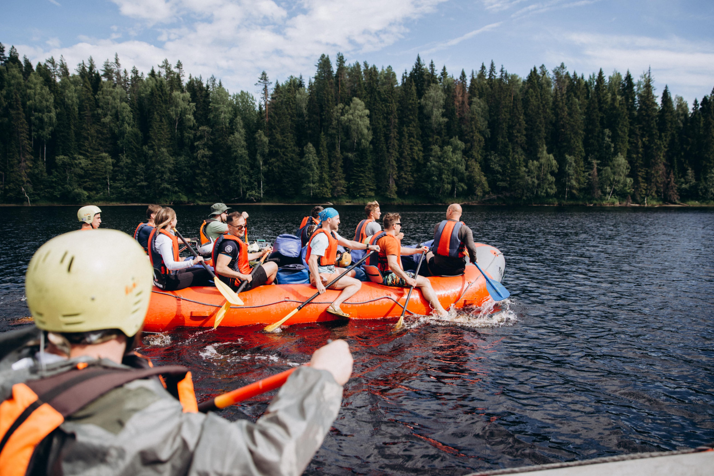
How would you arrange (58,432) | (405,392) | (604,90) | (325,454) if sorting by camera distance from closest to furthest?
1. (58,432)
2. (325,454)
3. (405,392)
4. (604,90)

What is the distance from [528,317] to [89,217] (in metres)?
8.01

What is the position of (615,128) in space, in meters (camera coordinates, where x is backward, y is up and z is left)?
(-56.77, 13.89, -32.75)

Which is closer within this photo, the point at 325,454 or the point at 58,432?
the point at 58,432

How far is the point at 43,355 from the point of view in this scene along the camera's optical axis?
1.21 meters

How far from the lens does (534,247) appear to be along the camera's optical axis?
18.7 m

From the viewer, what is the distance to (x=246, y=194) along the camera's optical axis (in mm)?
52827

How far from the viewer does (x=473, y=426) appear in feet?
14.8

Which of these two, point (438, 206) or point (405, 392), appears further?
point (438, 206)

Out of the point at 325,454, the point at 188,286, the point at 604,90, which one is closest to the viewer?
the point at 325,454

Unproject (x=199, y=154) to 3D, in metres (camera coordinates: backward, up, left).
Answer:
(-52.33, 9.85, 18.66)

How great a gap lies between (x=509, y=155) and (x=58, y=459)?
5975 centimetres

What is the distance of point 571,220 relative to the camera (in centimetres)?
3174

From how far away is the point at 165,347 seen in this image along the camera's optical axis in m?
6.59

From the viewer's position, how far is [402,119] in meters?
59.2

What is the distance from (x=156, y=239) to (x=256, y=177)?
47.3 m

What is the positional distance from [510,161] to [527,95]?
453 inches

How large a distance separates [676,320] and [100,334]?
992 cm

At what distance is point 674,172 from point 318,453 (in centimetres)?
6597

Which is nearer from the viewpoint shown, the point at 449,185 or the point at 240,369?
the point at 240,369

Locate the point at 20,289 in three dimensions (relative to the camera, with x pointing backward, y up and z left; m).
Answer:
(-10.02, -1.18, 7.70)

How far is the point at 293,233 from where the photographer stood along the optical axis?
22.5 meters

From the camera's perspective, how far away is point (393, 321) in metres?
8.02
